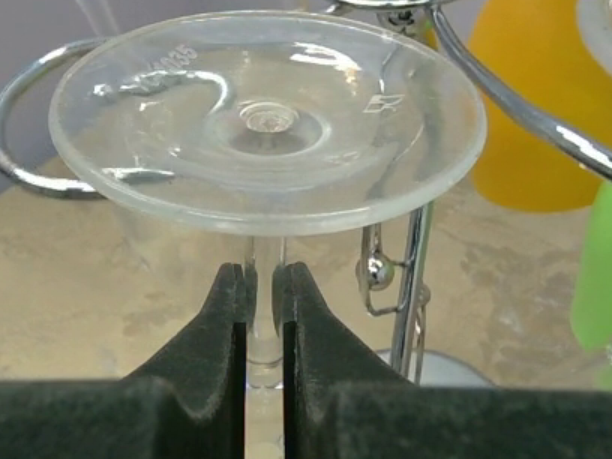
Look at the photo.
1. Q: distance between pixel column 20, row 32 and pixel column 299, row 102 (centimetres)?
63.3
2. From the camera's point of view, is pixel column 20, row 32 more than 30 cm away? (Y/N)
Y
3. Depth of pixel column 464, row 369 from the viewer (centimetres)?
42.0
4. Camera-to-pixel column 602, row 192 range (centimetres)?
21.3
